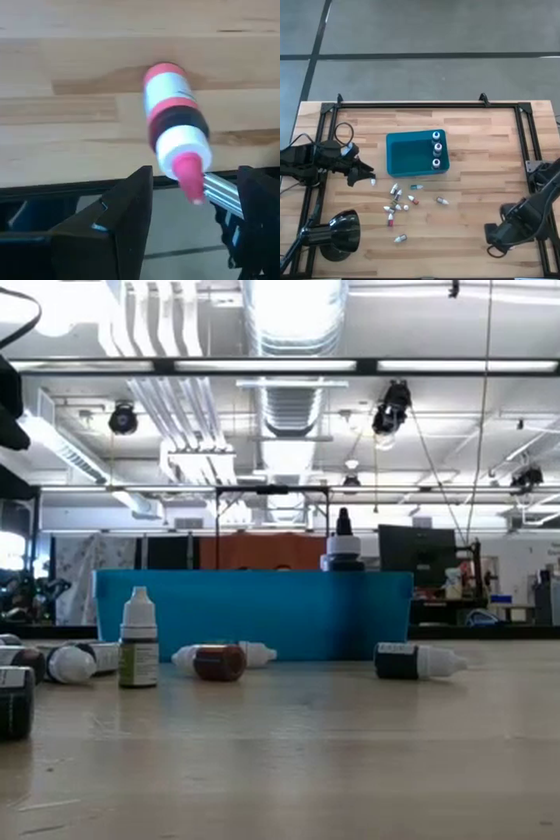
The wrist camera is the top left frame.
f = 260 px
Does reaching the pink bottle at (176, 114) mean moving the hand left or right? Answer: left
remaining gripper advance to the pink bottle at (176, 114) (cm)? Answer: 5
